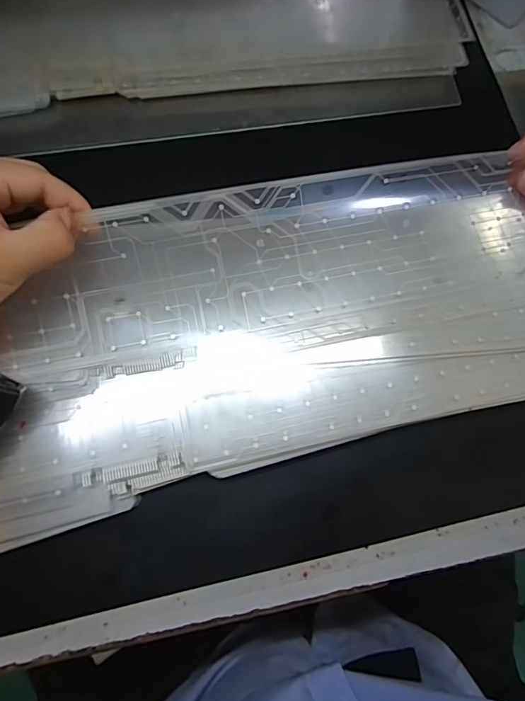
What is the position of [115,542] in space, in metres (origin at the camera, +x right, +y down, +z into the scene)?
(-0.090, 0.118, 0.301)

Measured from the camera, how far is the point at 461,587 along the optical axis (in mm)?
540

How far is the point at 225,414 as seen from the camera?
29.6 centimetres

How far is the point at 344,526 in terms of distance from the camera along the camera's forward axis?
0.30m

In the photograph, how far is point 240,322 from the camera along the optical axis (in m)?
0.30

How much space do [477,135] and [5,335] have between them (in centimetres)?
45.8

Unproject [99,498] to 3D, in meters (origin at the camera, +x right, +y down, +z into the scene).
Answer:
(-0.097, 0.089, 0.293)

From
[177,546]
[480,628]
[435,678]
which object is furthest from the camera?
[480,628]

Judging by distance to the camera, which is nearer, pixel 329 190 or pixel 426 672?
pixel 329 190

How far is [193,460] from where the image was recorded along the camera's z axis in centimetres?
29.0

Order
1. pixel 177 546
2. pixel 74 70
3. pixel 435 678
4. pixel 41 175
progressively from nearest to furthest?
pixel 41 175 → pixel 177 546 → pixel 74 70 → pixel 435 678

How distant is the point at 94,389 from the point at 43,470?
0.05m

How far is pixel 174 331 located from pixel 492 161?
0.23 m

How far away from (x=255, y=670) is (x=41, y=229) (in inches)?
15.49

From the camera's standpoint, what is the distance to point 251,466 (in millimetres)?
294

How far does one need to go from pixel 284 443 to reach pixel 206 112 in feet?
0.92

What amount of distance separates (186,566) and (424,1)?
0.49m

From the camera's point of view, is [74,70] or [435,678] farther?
[435,678]

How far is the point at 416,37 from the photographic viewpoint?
0.37m

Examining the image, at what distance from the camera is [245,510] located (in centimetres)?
29.5

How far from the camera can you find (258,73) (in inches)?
14.24

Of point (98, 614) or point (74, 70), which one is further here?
point (74, 70)

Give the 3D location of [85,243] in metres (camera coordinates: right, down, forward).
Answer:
(-0.108, -0.067, 0.290)
